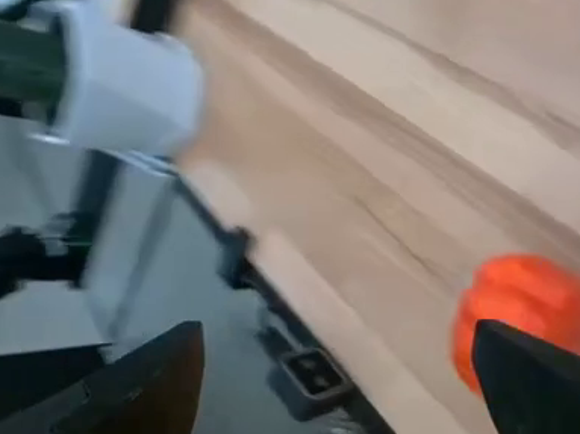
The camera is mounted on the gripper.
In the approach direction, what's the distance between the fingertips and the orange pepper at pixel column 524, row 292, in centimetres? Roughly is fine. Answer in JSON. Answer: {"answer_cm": 11}
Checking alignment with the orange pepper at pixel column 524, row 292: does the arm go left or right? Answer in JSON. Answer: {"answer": "right"}
